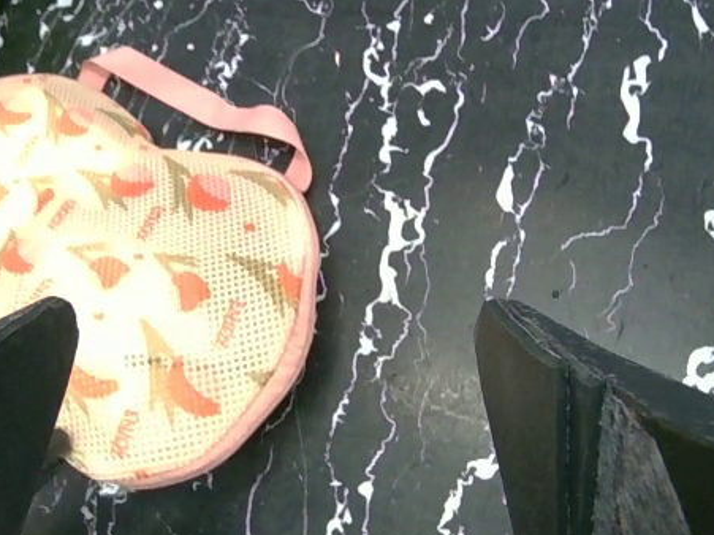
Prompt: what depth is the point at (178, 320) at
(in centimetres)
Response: 30.9 cm.

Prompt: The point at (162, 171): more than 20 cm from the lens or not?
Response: Yes.

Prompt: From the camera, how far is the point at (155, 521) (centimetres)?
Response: 34.7 cm.

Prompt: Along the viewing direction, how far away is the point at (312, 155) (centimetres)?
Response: 39.3 cm.

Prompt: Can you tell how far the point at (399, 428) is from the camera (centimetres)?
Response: 33.7 cm.

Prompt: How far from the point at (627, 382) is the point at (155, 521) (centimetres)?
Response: 30.6 cm.

